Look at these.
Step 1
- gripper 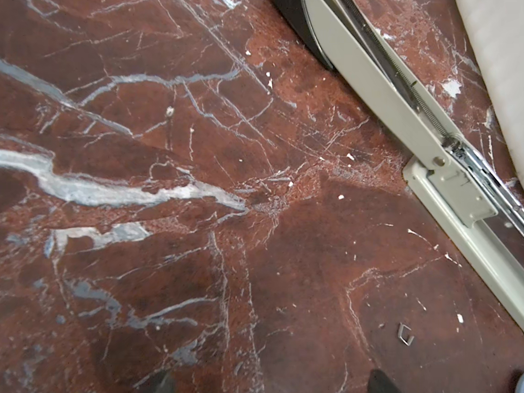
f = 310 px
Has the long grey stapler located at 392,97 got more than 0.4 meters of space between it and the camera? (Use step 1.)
no
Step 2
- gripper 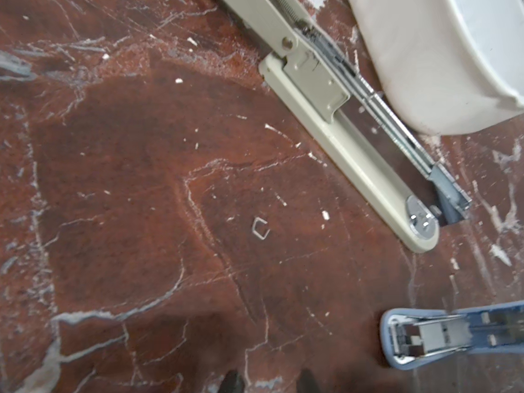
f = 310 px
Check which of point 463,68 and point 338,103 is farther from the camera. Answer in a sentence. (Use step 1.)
Point 463,68 is farther.
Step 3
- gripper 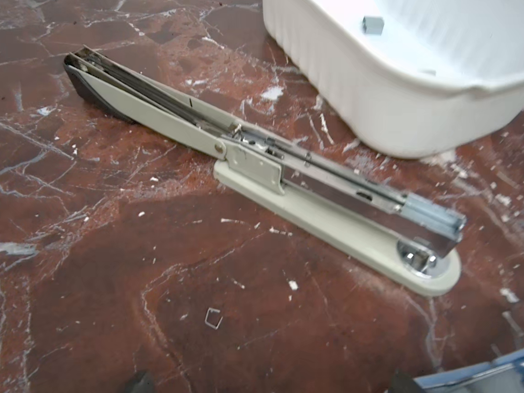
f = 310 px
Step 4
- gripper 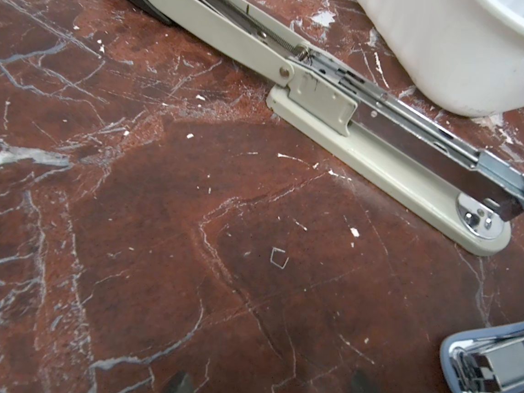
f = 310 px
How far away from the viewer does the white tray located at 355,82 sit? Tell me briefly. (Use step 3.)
0.201 meters or so.
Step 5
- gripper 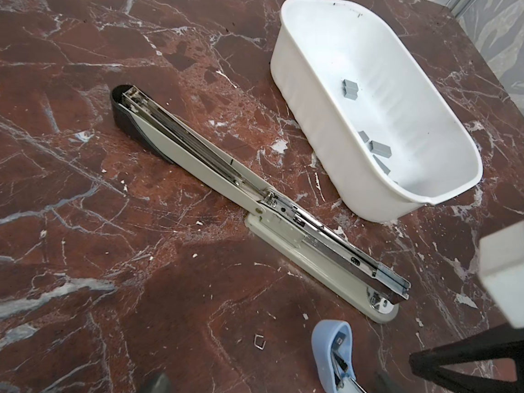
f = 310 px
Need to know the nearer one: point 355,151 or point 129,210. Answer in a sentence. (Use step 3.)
It's point 129,210.
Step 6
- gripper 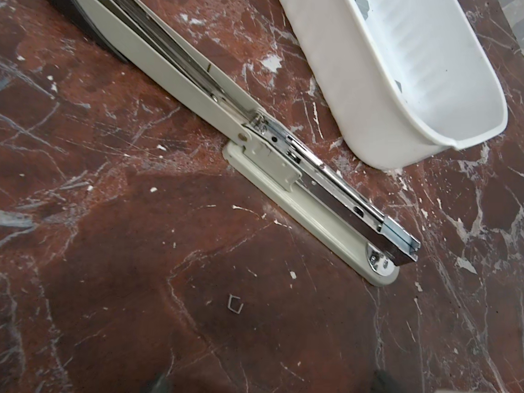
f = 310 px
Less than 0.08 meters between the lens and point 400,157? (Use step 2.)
no
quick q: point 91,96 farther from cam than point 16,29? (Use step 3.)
no
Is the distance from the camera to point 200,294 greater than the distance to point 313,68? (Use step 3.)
no
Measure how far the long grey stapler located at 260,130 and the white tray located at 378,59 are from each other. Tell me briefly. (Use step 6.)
About 0.088 meters, straight-line.
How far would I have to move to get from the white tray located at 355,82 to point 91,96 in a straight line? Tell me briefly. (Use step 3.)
Estimated: 0.188 meters.
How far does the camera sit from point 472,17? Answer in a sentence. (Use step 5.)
That's 0.734 meters.
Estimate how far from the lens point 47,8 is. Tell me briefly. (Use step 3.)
0.330 meters or so.
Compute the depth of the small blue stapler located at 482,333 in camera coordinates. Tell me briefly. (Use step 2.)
Roughly 0.168 meters.
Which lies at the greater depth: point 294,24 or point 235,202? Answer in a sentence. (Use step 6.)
Point 294,24 is the farther one.
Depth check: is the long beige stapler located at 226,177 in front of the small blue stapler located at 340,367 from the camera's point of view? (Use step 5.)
no
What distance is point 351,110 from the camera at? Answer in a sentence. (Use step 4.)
I'd estimate 0.160 meters.
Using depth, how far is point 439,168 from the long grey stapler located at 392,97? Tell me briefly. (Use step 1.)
Best guess: 0.046 meters.
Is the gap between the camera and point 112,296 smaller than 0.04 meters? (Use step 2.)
no
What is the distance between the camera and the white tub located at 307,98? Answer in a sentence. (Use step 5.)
It's roughly 0.308 meters from the lens.
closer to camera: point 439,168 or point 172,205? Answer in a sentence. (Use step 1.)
Point 172,205 is in front.
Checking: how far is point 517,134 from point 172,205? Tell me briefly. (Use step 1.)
Looks like 0.245 meters.
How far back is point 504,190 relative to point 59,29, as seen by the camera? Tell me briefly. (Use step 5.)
0.148 meters, approximately.
